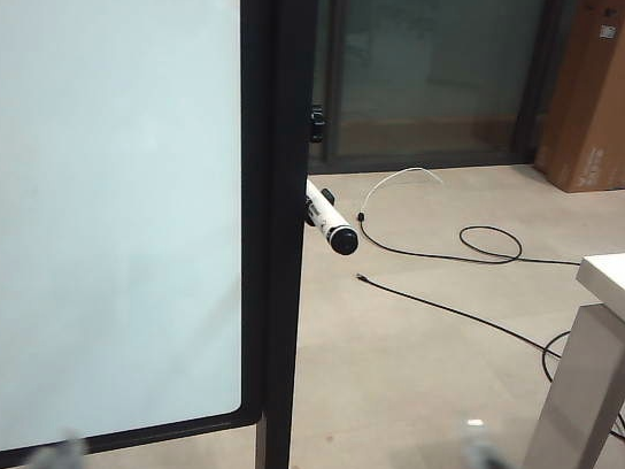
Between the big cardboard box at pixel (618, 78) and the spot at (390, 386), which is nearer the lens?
Should be the spot at (390, 386).
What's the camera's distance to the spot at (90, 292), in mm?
Depth: 307 mm.
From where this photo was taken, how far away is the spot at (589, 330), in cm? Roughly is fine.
Depth: 47 cm.
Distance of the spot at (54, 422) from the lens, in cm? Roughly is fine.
It's roughly 34 cm from the lens.
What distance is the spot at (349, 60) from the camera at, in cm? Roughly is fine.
Depth: 233 cm.
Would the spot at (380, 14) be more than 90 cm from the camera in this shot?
Yes.
